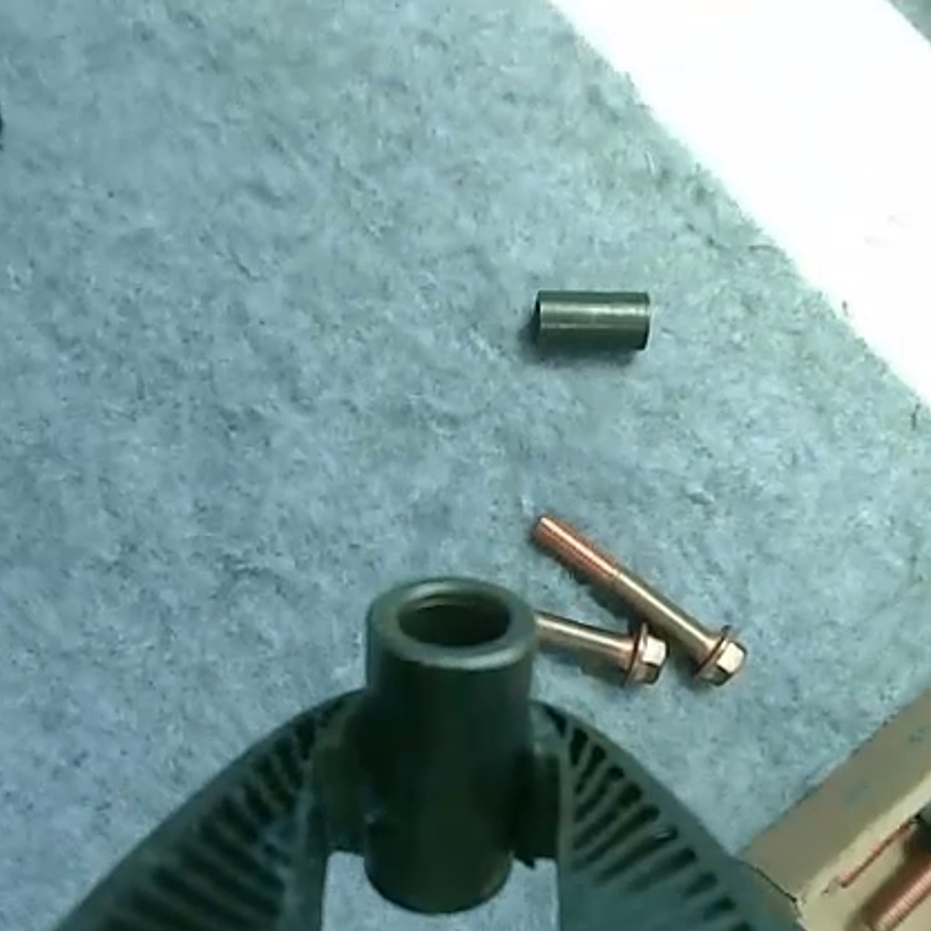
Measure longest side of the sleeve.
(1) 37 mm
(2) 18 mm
(1) 37 mm
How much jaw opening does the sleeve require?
19 mm.
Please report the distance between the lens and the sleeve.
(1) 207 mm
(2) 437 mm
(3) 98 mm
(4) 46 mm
(3) 98 mm
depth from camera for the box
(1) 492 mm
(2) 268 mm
(2) 268 mm
